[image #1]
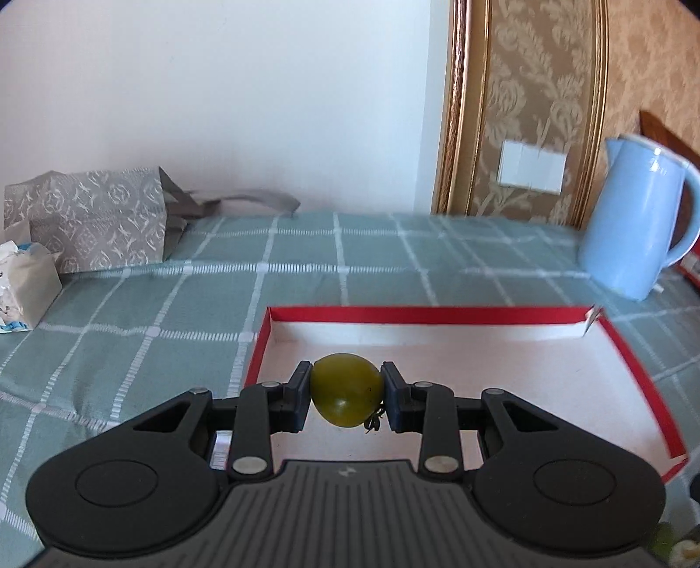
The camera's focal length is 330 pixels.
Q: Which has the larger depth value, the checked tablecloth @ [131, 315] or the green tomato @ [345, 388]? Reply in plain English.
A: From the camera's viewpoint, the farther of the checked tablecloth @ [131, 315] and the green tomato @ [345, 388] is the checked tablecloth.
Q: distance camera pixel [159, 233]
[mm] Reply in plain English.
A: The distance between the lens and pixel [159, 233] is 342 millimeters.
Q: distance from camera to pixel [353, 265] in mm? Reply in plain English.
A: Judging by eye, pixel [353, 265] is 374 millimeters from the camera.
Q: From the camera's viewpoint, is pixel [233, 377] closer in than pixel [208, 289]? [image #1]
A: Yes
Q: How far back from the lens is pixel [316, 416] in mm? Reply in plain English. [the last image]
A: Relative to the camera, pixel [316, 416] sits at a depth of 202 millimeters.
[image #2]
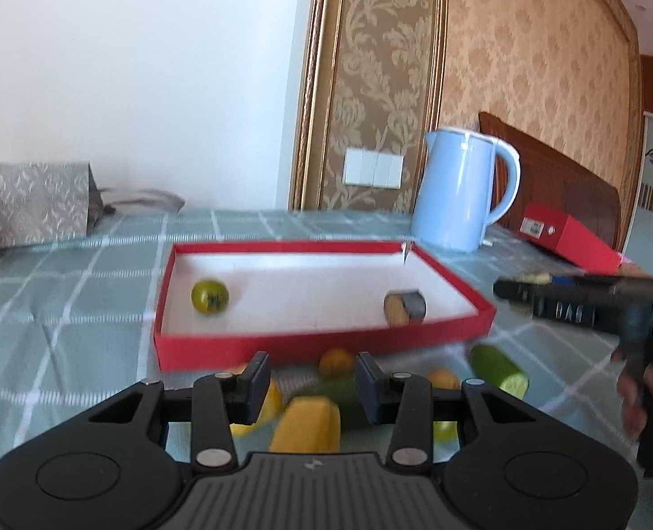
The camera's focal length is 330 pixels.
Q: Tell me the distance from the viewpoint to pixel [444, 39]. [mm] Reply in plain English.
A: Relative to the camera, pixel [444, 39] sits at a depth of 757 millimeters.
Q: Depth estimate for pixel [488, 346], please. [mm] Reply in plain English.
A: Pixel [488, 346] is at a depth of 265 millimeters.
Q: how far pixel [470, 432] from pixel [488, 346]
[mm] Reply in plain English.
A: The vector from pixel [470, 432] to pixel [488, 346] has a length of 221 millimeters.
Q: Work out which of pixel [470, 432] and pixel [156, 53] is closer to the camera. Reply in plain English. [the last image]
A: Of the two, pixel [470, 432] and pixel [156, 53], the one nearest the camera is pixel [470, 432].
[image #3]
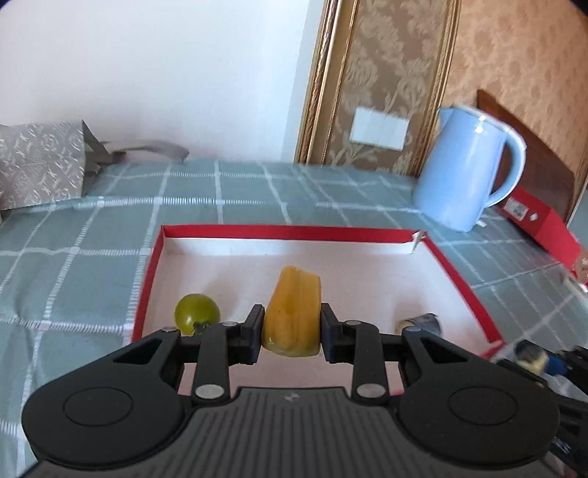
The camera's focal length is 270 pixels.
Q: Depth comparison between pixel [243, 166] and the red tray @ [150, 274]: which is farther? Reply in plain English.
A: Given pixel [243, 166] and the red tray @ [150, 274], the farther one from the lens is pixel [243, 166].
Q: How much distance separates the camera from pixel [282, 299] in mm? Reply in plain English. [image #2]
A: The scene depth at pixel [282, 299] is 339 millimeters.
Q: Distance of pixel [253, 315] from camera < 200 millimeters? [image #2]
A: No
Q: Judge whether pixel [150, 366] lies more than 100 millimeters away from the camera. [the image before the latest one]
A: Yes
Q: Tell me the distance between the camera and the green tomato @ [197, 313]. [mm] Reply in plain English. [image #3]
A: The estimated depth of the green tomato @ [197, 313] from the camera is 182 millimeters.
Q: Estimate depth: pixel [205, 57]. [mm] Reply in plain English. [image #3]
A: Pixel [205, 57] lies at roughly 503 millimeters from the camera.
